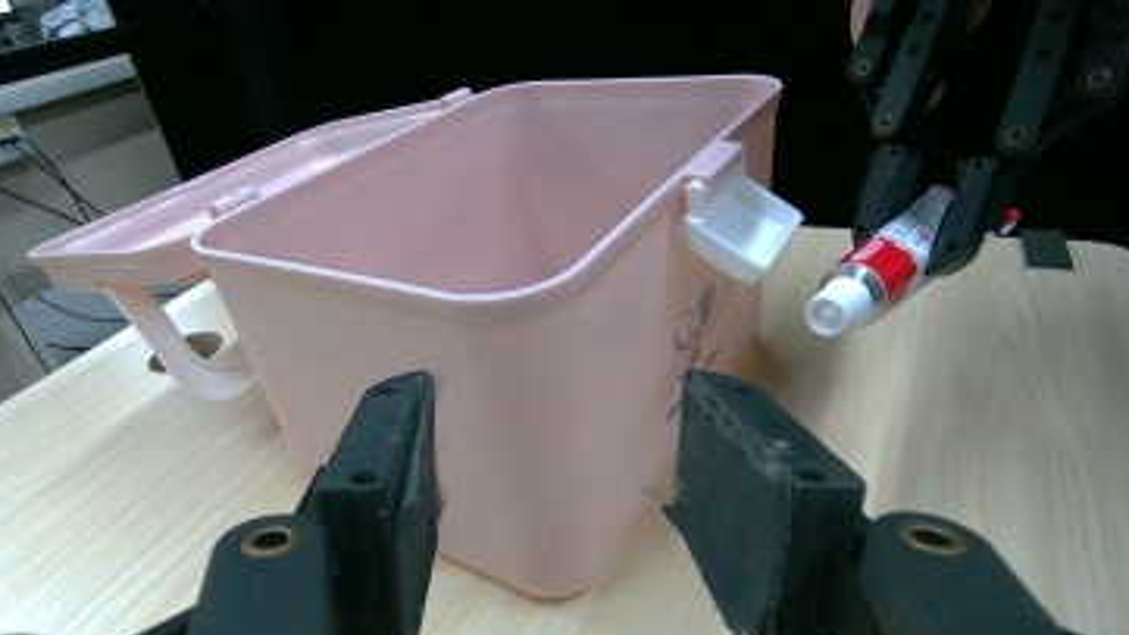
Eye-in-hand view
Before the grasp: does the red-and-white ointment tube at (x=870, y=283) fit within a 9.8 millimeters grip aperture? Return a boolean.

False

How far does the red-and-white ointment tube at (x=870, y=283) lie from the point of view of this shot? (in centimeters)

20.7 centimeters

